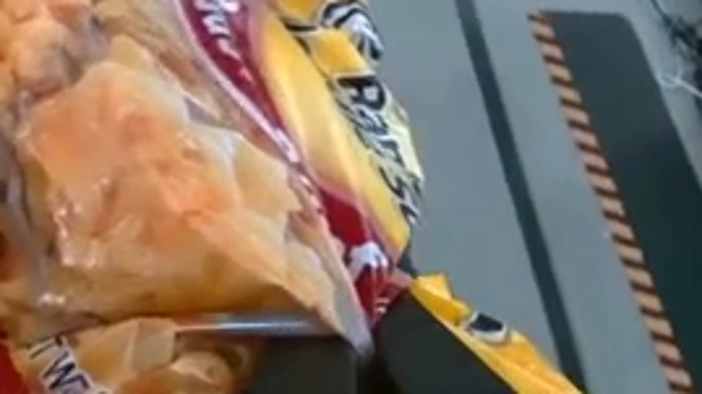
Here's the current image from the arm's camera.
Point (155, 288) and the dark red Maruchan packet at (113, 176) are 0.014 metres apart.
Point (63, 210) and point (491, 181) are 1.953 metres apart.
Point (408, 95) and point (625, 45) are 0.956 metres apart.
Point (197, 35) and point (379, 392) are 0.054 metres apart.
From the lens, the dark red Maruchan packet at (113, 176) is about 0.096 metres away.
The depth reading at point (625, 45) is 2.594 metres.
